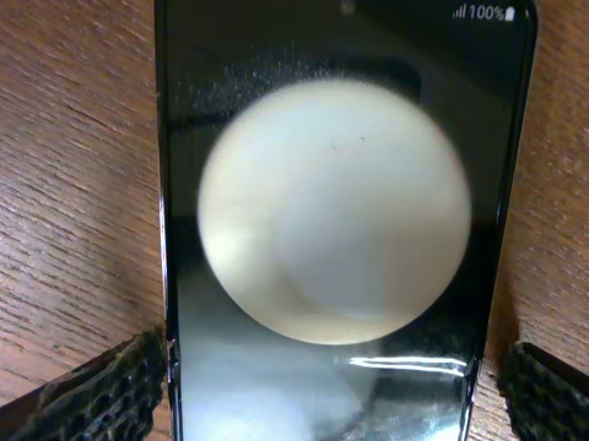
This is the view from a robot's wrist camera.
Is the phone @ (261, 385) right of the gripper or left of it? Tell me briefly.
To line up with the phone @ (261, 385), the gripper must shift left.
